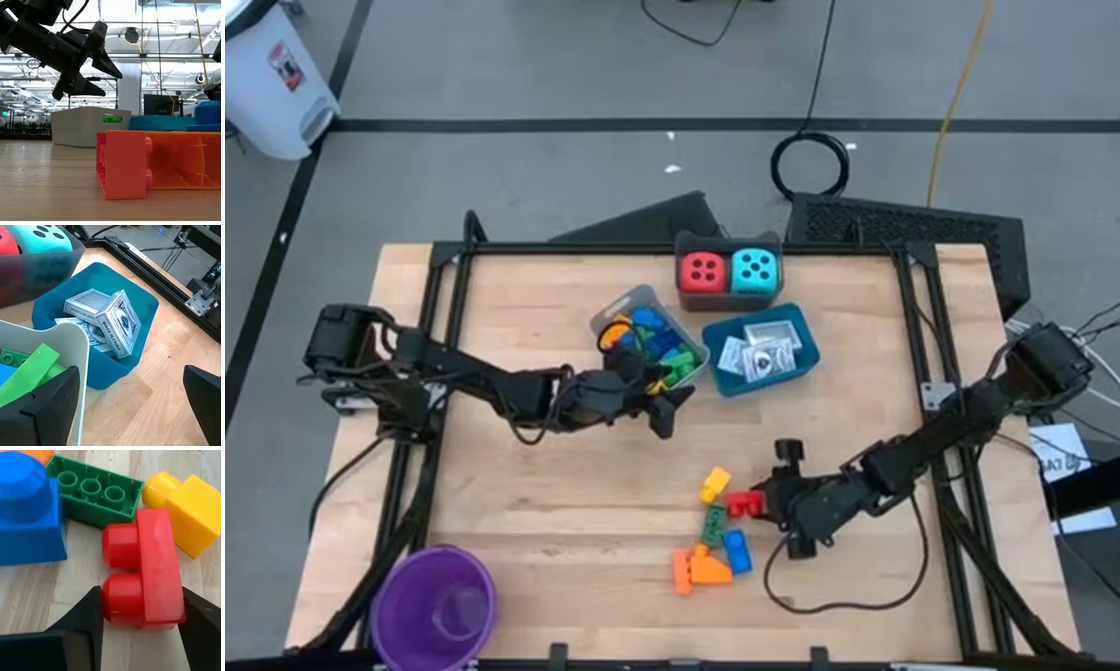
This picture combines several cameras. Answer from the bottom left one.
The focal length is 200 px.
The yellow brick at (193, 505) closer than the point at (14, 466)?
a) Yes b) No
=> b)
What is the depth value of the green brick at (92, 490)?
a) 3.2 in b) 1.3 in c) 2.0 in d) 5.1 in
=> d)
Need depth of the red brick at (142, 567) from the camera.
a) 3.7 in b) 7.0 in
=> a)
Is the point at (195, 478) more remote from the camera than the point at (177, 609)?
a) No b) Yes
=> b)
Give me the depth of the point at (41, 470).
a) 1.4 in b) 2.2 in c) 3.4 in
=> c)
